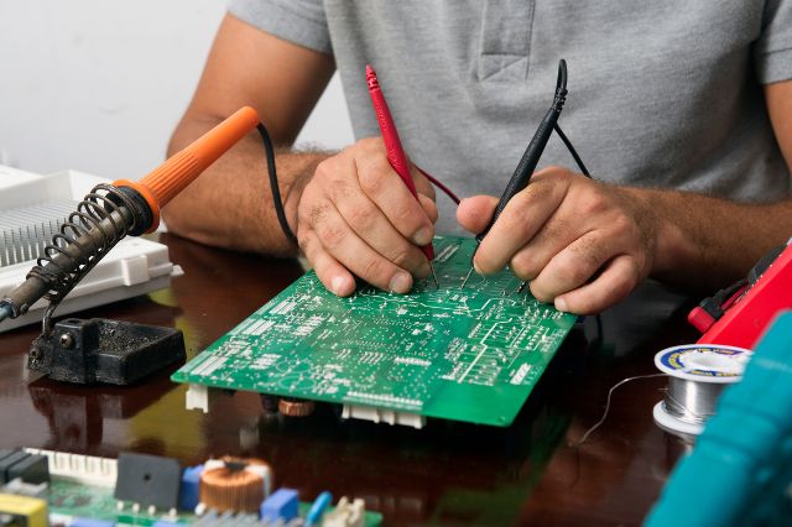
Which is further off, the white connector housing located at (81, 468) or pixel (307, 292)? Pixel (307, 292).
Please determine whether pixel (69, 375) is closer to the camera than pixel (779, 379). No.
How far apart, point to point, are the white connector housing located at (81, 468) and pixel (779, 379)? 33.2 centimeters.
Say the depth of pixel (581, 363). 96.3 centimeters.
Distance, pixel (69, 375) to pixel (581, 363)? 29.3 centimeters.
